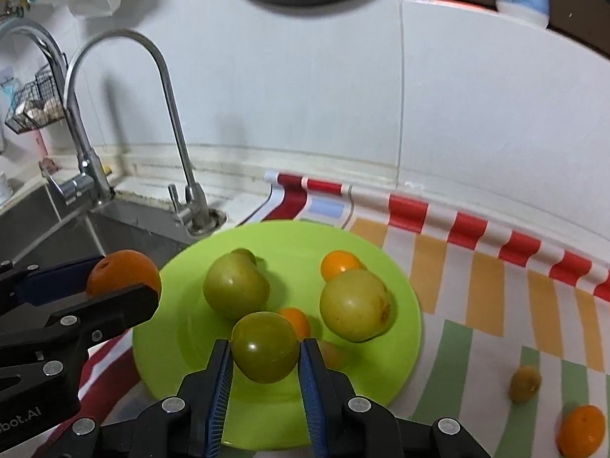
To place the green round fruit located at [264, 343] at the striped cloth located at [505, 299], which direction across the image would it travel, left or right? right
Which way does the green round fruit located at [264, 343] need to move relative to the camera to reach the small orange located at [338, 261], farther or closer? farther
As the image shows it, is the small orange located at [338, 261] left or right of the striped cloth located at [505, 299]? left
